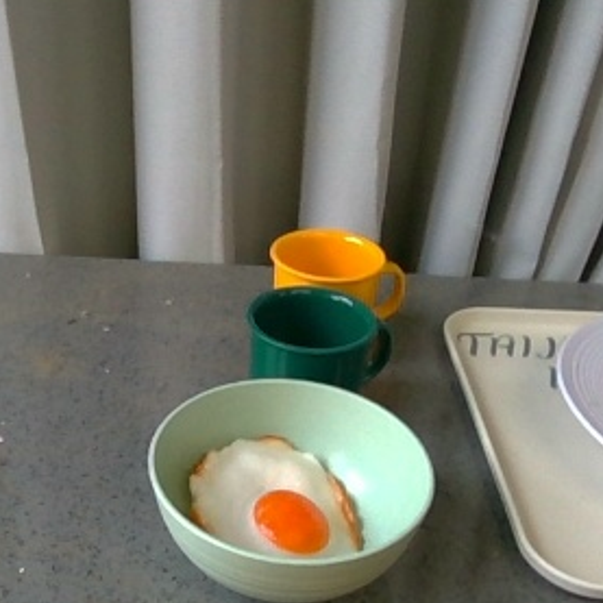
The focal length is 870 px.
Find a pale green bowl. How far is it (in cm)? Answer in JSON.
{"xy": [375, 456], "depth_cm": 43.6}
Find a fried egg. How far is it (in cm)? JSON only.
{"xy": [264, 495], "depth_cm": 42.3}
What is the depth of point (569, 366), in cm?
52.3
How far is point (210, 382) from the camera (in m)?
0.555
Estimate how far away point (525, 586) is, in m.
0.412
